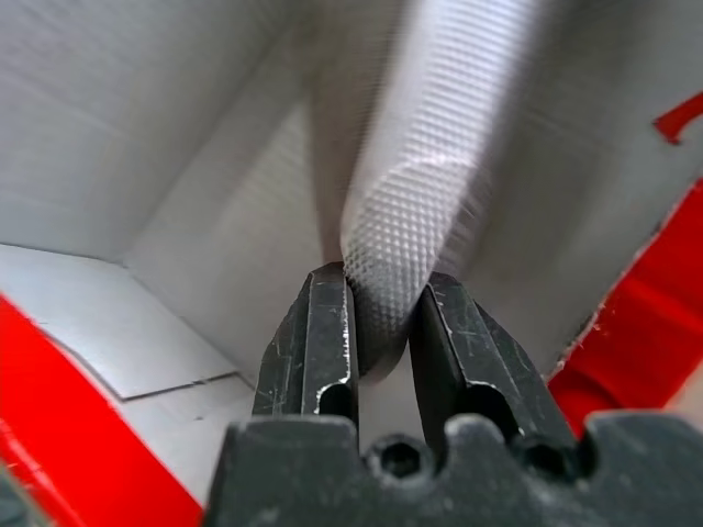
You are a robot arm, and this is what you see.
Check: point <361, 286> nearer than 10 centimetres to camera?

yes

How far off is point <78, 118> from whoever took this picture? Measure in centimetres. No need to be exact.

About 18 centimetres from the camera.

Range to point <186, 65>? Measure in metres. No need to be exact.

It's roughly 0.19 metres from the lens.

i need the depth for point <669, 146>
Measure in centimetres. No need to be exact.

About 13 centimetres from the camera.

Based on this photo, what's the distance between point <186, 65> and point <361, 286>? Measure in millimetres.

Looks like 158 millimetres.

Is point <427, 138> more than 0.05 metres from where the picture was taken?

yes

